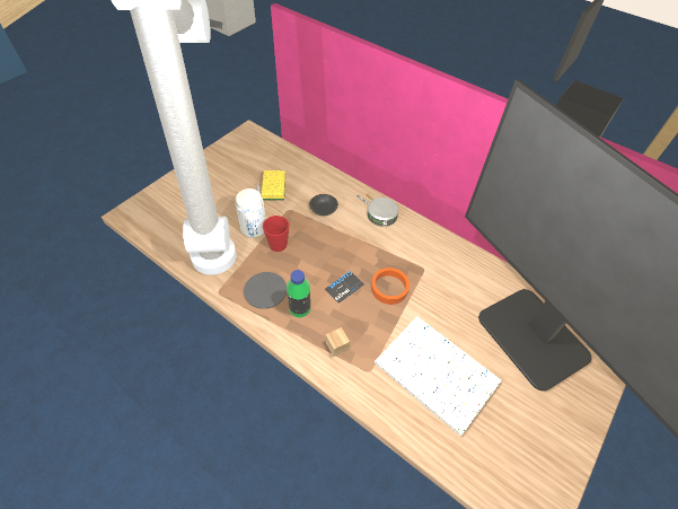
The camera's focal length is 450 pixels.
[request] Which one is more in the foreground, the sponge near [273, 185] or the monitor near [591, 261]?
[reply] monitor
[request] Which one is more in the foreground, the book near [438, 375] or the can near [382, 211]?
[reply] book
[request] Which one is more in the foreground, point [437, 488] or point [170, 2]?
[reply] point [170, 2]
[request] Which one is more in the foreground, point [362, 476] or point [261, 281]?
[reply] point [261, 281]
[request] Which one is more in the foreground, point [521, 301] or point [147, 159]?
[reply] point [521, 301]
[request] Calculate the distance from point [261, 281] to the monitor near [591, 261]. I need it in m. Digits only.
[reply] 0.72
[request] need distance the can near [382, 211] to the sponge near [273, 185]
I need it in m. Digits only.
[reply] 0.32
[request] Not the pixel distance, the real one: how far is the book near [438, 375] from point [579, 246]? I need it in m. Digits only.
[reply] 0.39
